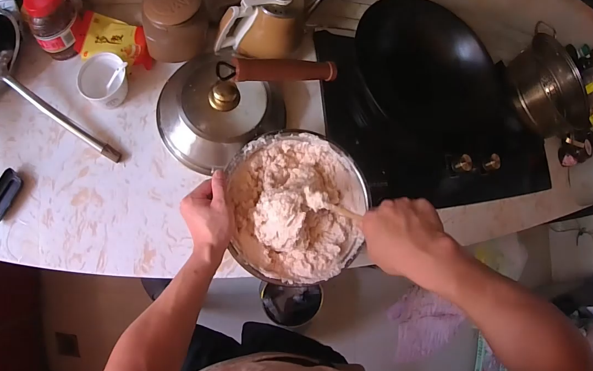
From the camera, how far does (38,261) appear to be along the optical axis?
48.1 centimetres

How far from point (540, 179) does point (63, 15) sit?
1236 mm

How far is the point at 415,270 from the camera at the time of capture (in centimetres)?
32.1

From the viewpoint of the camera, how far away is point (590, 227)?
36.12 inches

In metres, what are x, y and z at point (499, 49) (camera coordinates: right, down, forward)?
(0.546, -0.334, 0.727)

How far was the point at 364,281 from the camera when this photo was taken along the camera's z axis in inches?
48.89

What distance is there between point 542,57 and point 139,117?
842mm

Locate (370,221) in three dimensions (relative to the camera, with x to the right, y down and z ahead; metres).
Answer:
(0.082, 0.042, 0.373)

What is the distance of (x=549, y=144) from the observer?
70.7 cm

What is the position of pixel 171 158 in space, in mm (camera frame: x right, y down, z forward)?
(-218, -42, 561)

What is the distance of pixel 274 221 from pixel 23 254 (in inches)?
19.22

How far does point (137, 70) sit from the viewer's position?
0.564 m

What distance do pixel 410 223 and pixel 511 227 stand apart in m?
0.532

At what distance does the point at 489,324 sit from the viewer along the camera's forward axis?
0.905ft

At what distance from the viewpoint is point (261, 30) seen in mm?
551

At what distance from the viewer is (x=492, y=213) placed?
2.227 feet
